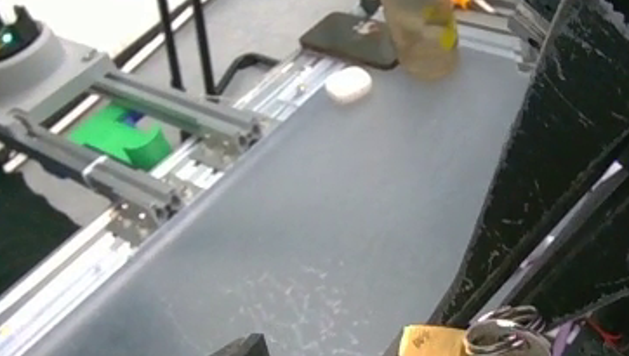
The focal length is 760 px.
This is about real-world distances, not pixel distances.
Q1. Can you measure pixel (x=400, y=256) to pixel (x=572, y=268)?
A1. About 51.6 cm.

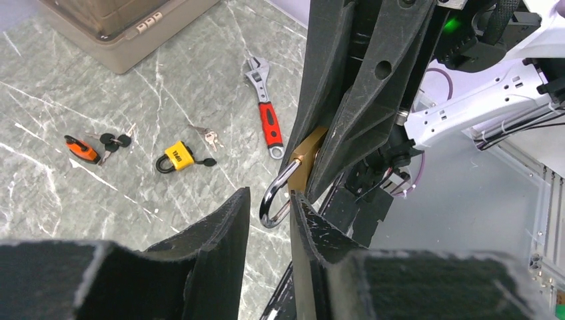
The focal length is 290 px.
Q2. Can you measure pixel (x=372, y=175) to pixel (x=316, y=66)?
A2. About 50.5 cm.

